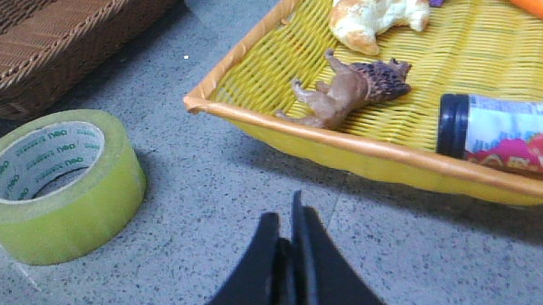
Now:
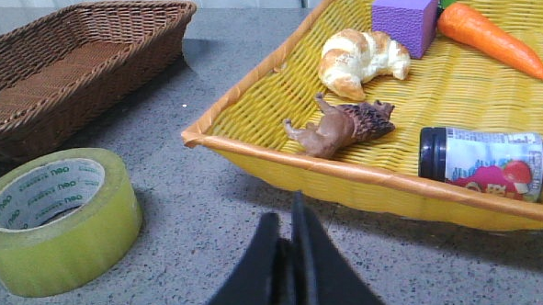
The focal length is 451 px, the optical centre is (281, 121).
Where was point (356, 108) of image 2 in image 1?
[371, 68]
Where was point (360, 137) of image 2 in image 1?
[374, 99]
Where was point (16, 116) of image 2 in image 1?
[8, 73]
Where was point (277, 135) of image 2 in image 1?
[285, 95]
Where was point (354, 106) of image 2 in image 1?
[368, 64]
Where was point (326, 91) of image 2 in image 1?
[337, 44]
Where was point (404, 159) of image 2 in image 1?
[420, 123]
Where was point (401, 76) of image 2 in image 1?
[418, 28]
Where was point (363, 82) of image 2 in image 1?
[377, 34]
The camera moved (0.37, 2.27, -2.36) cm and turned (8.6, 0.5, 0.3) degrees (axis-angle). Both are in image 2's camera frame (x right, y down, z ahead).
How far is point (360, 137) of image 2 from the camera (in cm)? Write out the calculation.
Match in image 1: (374, 99)
Lens distortion: small
With the camera's turn undone = (374, 99) rotated by (-8.6, -0.5, -0.3) degrees = (370, 166)
Disparity in y = 166 - 137 = 29 px
Pixels from centre = 166 - 121 = 45 px
Depth = (focal length · move down - pixels from centre · move ahead) / disparity = (451 · 2.27 - 45 · (-2.36)) / 29 = (1023.77 - (-106.2)) / 29 = 1129.97 / 29 = 39.0 cm
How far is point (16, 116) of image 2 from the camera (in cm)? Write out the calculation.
Match in image 1: (8, 73)
Lens distortion: small
With the camera's turn undone = (8, 73) rotated by (-8.6, -0.5, -0.3) degrees = (4, 142)
Disparity in y = 142 - 116 = 26 px
Pixels from centre = 142 - 121 = 21 px
Depth = (focal length · move down - pixels from centre · move ahead) / disparity = (451 · 2.27 - 21 · (-2.36)) / 26 = (1023.77 - (-49.56)) / 26 = 1073.33 / 26 = 41.3 cm
